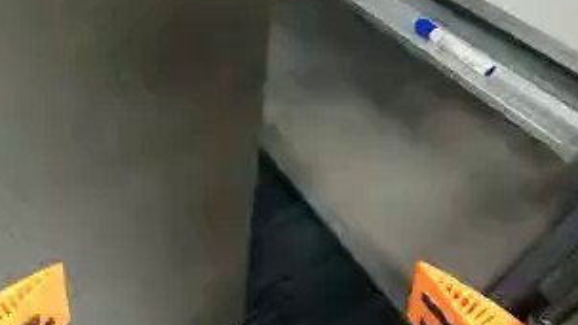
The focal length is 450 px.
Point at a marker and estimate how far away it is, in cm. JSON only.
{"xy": [470, 57], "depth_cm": 56.9}
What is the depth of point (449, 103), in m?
0.72
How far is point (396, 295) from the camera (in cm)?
103.2
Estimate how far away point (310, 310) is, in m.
1.08
